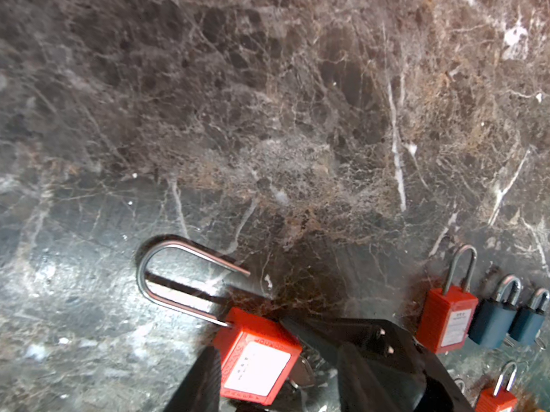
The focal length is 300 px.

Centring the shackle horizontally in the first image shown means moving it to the right.
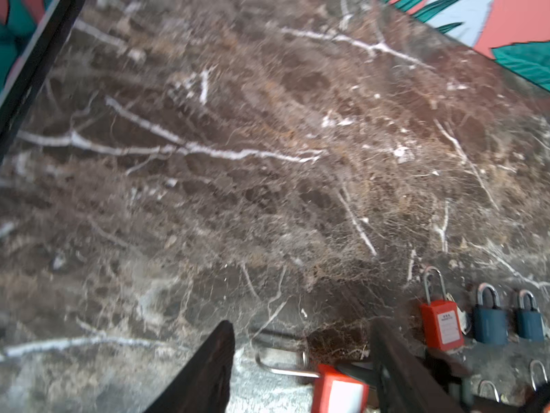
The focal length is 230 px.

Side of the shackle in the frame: right.
